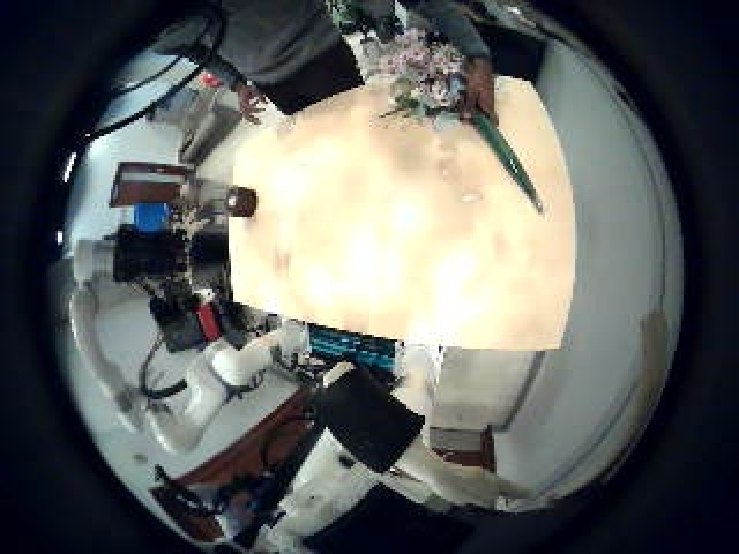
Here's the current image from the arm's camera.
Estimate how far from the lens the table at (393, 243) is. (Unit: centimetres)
Roughly 39.8 centimetres from the viewpoint.
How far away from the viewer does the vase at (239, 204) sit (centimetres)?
Somewhere near 50.6 centimetres.
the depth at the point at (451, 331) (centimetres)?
I'd estimate 36.9 centimetres.
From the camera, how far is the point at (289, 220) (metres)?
Estimated at 0.512 metres.
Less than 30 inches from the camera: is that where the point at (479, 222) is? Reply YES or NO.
YES.
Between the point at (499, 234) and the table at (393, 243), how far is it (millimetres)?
238 millimetres
